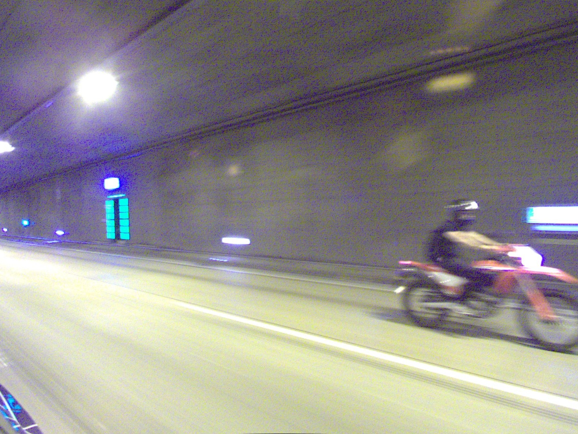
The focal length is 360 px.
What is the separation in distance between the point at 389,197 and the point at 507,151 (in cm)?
278

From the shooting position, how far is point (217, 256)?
1340cm

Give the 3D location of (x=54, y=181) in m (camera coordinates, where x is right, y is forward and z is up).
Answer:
(-17.71, 27.08, 2.62)

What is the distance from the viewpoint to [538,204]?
7324 mm

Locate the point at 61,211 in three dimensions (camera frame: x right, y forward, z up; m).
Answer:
(-16.55, 26.09, 0.39)

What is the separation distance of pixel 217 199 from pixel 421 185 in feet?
26.0

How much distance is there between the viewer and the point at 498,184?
773cm

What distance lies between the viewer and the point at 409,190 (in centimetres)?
898

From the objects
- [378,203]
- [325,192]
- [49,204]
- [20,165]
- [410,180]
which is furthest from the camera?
[49,204]

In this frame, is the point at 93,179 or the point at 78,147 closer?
the point at 78,147

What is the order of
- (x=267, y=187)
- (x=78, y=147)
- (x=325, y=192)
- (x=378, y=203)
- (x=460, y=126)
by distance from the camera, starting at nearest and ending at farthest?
1. (x=460, y=126)
2. (x=378, y=203)
3. (x=325, y=192)
4. (x=267, y=187)
5. (x=78, y=147)

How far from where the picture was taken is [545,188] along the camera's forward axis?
23.6 ft

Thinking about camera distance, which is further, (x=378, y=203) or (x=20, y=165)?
(x=20, y=165)

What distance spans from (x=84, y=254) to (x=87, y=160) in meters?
7.07

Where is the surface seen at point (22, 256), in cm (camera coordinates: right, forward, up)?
(-1222, 1646, -174)

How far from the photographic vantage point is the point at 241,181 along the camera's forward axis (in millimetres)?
12991

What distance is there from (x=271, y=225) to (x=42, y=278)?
261 inches

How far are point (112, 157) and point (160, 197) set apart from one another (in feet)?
17.8

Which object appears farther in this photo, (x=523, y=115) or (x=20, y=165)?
(x=20, y=165)

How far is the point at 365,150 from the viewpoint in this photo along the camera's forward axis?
31.9 ft

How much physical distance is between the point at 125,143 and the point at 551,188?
16.8 meters

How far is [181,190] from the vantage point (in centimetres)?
1560

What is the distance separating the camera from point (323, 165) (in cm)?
1063
